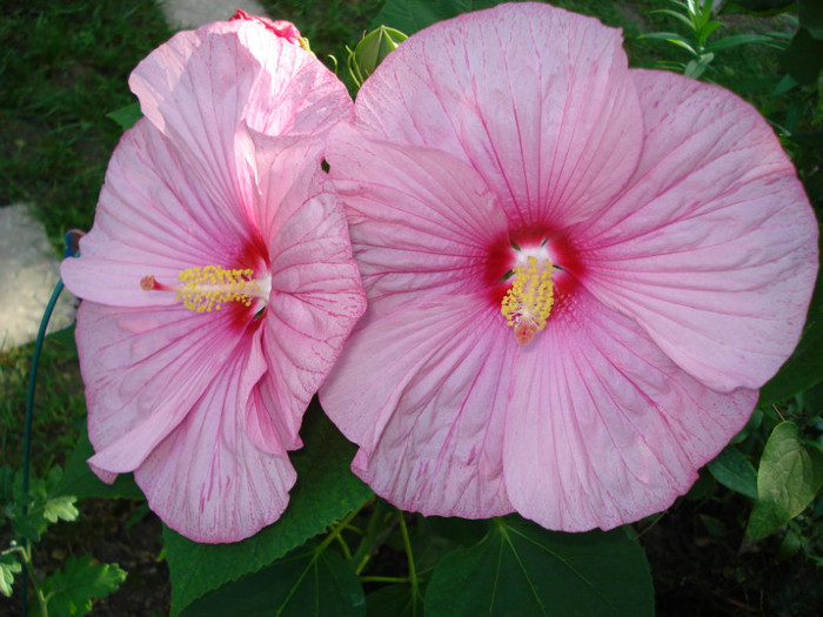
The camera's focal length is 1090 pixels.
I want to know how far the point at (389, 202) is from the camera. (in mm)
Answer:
447 millimetres
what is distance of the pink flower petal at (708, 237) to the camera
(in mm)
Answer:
435 millimetres
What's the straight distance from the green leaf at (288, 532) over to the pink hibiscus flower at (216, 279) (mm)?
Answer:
120 millimetres
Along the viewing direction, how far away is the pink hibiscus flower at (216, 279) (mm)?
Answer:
497 millimetres
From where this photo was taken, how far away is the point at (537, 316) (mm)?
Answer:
476 millimetres
